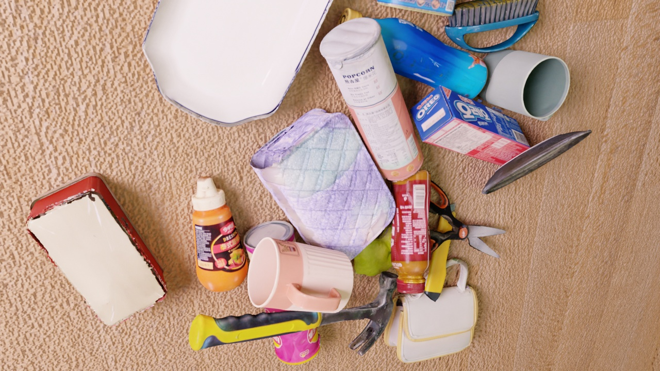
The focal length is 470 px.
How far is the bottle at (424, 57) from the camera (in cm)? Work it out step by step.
Opposite edges: (375, 19), (487, 77)
True size across the view ≈ 16.2 cm
Apparent size = sqrt((487 - 375)^2 + (77 - 19)^2) = 126 px
Distance = focal length * true size / apparent size = 470 * 16.2 / 126 = 60.4 cm
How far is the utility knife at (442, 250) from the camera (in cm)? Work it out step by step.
Opposite edges: (452, 203), (432, 299)
True size across the view ≈ 16.3 cm
Apparent size = sqrt((452 - 432)^2 + (299 - 203)^2) = 98 px
Distance = focal length * true size / apparent size = 470 * 16.3 / 98 = 78.2 cm
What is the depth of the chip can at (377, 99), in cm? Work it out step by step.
Opposite edges: (341, 23), (415, 173)
True size across the view ≈ 20.9 cm
Apparent size = sqrt((415 - 341)^2 + (173 - 23)^2) = 167 px
Distance = focal length * true size / apparent size = 470 * 20.9 / 167 = 58.8 cm
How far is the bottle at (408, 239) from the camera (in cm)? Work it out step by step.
Opposite edges: (411, 176), (410, 293)
True size across the view ≈ 16.8 cm
Apparent size = sqrt((411 - 410)^2 + (293 - 176)^2) = 117 px
Distance = focal length * true size / apparent size = 470 * 16.8 / 117 = 67.5 cm
